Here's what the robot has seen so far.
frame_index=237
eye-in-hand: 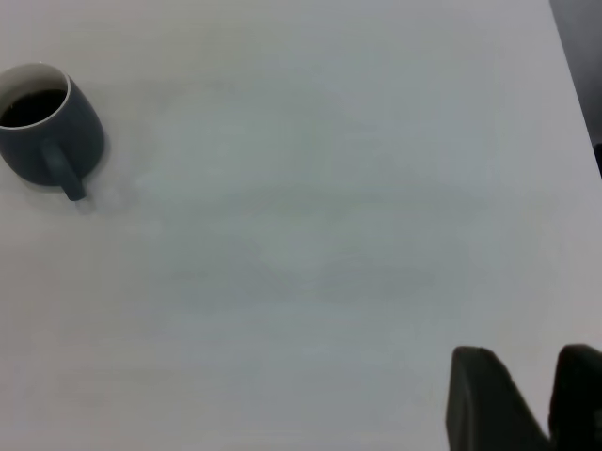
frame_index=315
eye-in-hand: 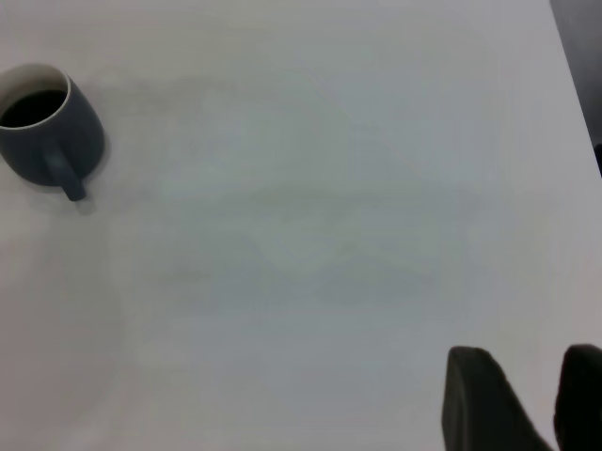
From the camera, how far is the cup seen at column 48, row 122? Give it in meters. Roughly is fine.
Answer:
Roughly 0.48 m from the viewpoint.
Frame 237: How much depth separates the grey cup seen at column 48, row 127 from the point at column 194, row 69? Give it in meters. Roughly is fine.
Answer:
Approximately 0.14 m.
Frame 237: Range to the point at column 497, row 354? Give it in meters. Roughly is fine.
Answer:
Maybe 0.47 m.
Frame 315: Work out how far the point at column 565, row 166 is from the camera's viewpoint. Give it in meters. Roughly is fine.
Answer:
Approximately 0.57 m.
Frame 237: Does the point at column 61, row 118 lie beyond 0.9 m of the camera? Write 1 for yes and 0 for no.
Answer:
0
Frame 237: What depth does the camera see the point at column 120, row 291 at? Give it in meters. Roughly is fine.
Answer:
It's about 0.50 m away.
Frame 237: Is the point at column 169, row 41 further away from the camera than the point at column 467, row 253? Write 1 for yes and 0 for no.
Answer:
1
